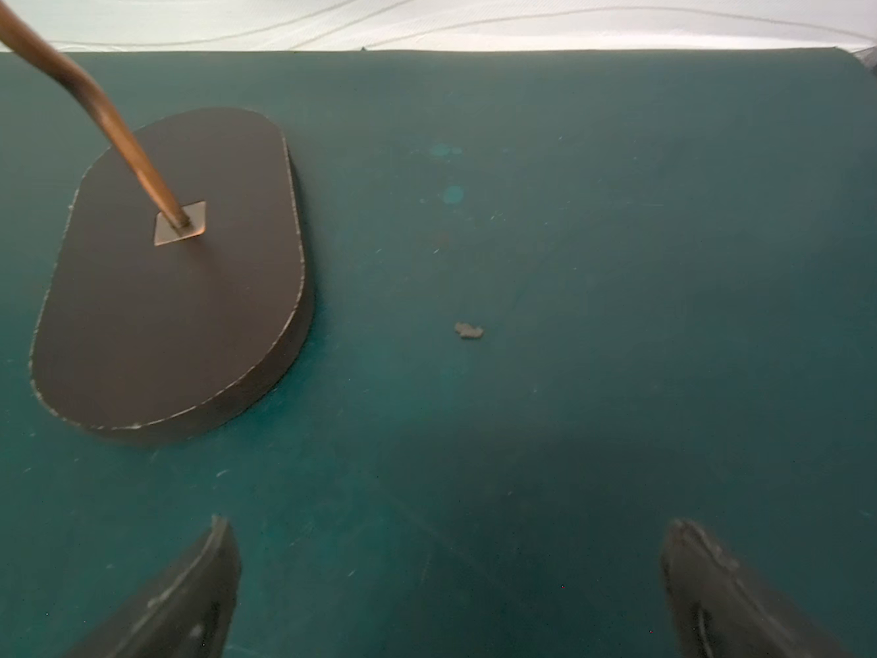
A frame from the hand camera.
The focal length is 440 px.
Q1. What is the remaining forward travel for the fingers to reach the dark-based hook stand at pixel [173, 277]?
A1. approximately 13.9 cm

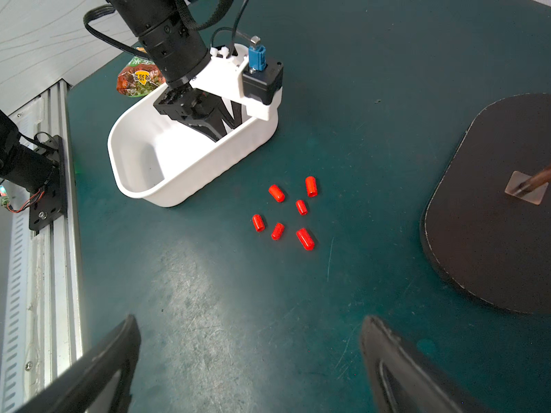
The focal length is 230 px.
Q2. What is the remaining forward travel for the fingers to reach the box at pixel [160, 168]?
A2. approximately 31.3 cm

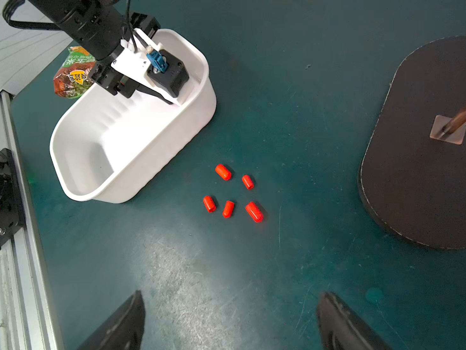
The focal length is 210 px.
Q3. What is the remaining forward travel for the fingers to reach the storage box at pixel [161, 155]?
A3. approximately 22.9 cm

